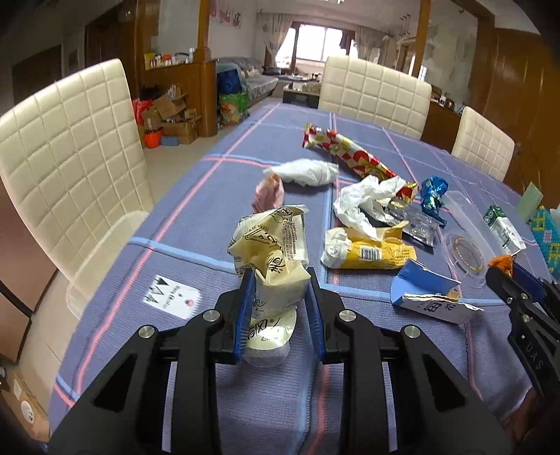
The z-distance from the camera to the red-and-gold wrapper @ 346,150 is 11.0 in.
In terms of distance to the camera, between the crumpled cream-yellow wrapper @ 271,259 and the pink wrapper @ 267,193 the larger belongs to the pink wrapper.
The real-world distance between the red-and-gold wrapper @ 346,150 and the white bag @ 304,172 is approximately 3.6 in.
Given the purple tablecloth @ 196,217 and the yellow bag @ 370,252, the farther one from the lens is the purple tablecloth.
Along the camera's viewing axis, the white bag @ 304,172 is 9.2 in out.
